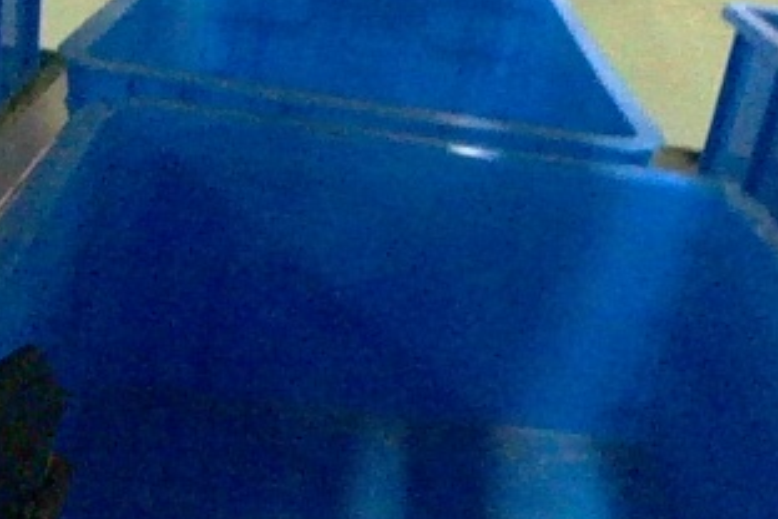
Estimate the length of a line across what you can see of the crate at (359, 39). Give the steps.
Actual size ≈ 32.6 cm
Opposite edges: (99, 12), (610, 65)
Size in the image = √((610 − 99)² + (65 − 12)²) = 514 px
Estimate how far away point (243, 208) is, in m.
0.494
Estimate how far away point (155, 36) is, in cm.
71.2
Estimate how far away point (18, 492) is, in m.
0.090
